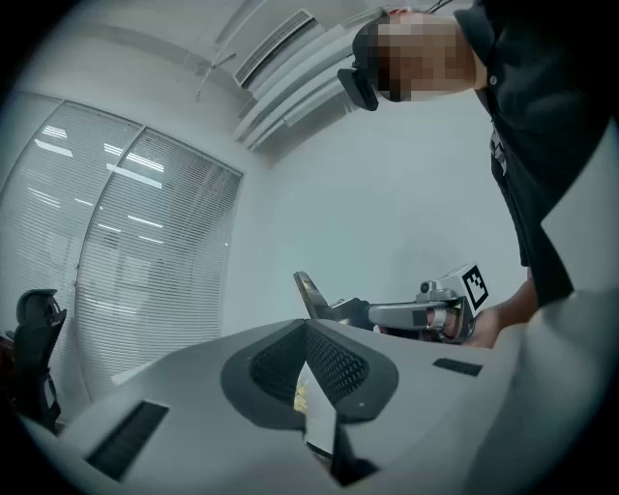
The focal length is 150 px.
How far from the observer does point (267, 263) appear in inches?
46.72

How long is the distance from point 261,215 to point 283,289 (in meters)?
0.818

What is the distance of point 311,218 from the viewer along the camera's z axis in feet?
3.238

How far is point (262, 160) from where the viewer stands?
1559mm

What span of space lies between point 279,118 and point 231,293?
5.446 ft

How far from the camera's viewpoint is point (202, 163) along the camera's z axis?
1.039 meters

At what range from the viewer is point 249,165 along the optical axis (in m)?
1.405

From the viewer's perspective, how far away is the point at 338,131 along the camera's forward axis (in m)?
1.022

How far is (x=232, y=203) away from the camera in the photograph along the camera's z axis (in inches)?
48.99

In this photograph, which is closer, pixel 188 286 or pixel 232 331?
pixel 188 286

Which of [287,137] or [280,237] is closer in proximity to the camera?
[280,237]

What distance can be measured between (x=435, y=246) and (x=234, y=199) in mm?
1526

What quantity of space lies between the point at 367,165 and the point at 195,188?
1320 millimetres

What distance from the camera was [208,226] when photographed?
1.050 metres

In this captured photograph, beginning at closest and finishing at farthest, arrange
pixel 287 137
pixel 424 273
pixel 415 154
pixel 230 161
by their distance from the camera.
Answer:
pixel 424 273 < pixel 415 154 < pixel 230 161 < pixel 287 137

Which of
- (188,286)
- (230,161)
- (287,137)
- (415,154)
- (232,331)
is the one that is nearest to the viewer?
(415,154)

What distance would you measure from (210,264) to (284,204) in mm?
785

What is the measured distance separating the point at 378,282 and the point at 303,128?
175.8cm

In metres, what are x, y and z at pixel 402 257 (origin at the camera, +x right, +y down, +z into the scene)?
(0.424, 0.046, 0.592)

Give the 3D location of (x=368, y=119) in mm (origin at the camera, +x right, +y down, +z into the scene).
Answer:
(457, -979, 851)

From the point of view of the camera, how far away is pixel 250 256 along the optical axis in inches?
50.14

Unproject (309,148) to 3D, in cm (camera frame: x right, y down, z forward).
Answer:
(0.1, -92.9, 120.9)

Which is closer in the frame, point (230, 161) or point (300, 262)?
point (300, 262)
